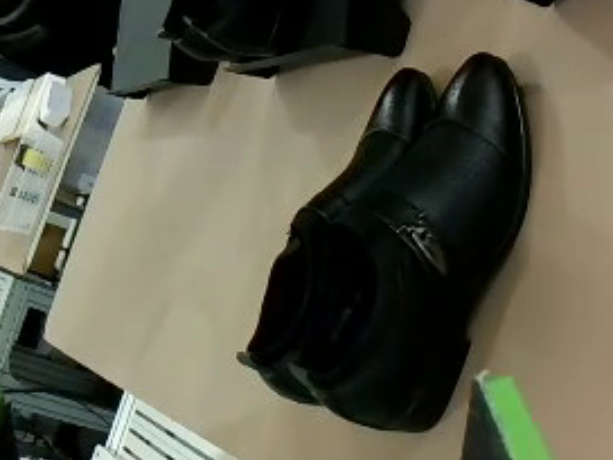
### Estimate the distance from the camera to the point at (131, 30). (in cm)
113.7 cm

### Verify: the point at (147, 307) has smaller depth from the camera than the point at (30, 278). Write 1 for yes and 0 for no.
1

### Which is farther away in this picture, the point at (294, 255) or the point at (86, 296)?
The point at (86, 296)

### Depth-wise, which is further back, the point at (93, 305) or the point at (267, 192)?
The point at (93, 305)

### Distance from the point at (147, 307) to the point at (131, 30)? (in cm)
42.3 cm

